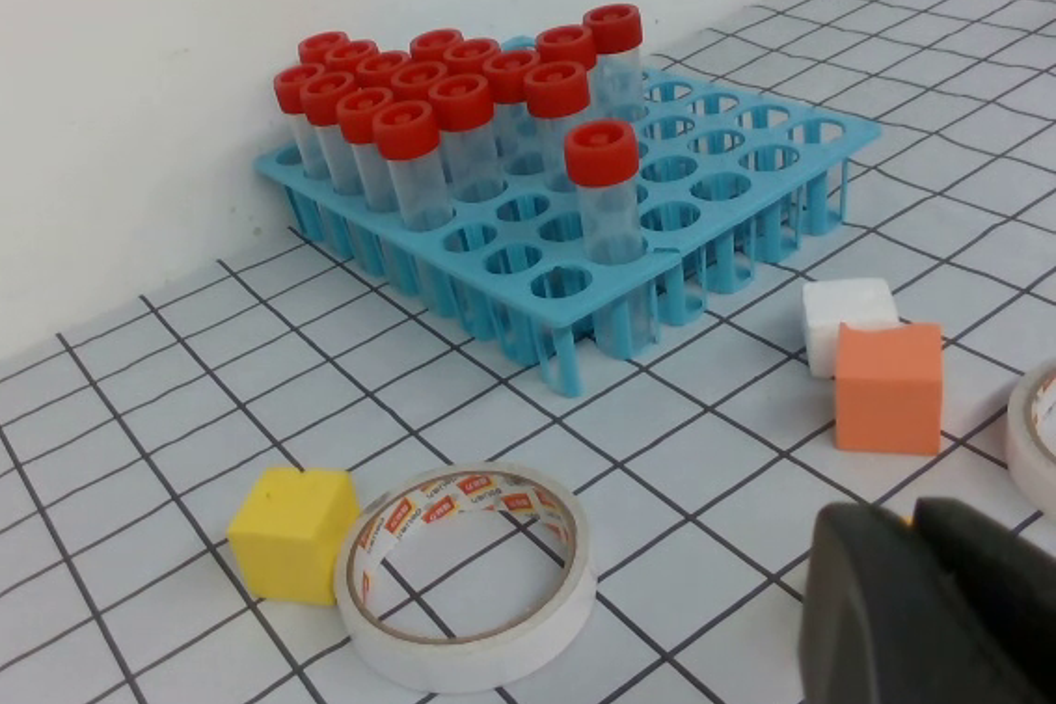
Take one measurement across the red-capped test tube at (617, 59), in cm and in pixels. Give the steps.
Physical size ~ 5.0 cm
Edges: (610, 6), (624, 106)
Size in the image = sqrt((624 - 610)**2 + (106 - 6)**2) = 101 px
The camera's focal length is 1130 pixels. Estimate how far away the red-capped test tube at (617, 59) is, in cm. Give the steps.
Distance = focal length * physical size / size in the image = 1130 * 5.0 / 101 = 55.9 cm
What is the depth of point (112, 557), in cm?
45.3
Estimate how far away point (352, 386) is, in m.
0.528
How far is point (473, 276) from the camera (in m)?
0.498
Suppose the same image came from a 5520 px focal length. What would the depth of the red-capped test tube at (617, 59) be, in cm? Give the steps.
Distance = focal length * physical size / size in the image = 5520 * 5.0 / 101 = 273.3 cm
